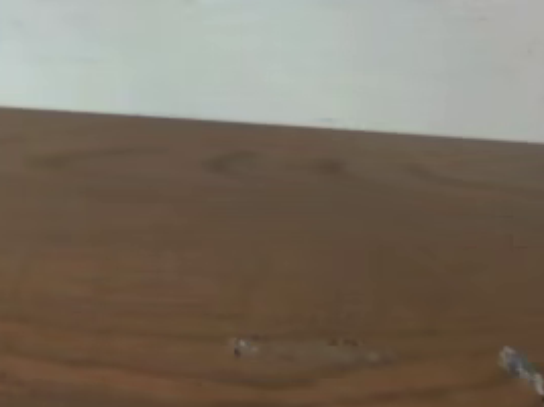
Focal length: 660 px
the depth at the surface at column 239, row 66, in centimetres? Maybe 59.4 centimetres.
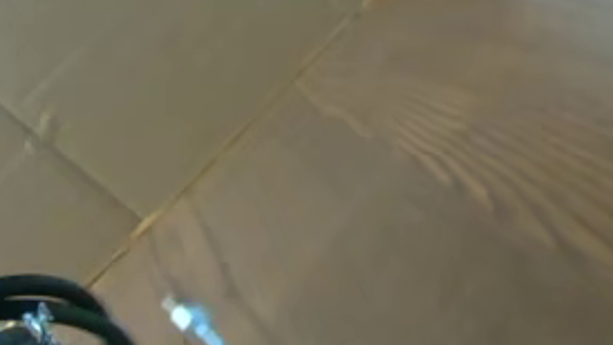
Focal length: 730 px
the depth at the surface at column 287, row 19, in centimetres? Maybe 95.9 centimetres.
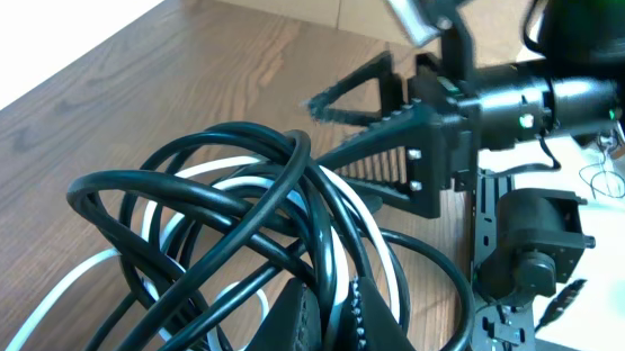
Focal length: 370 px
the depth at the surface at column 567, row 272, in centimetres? Maybe 31.5 centimetres.
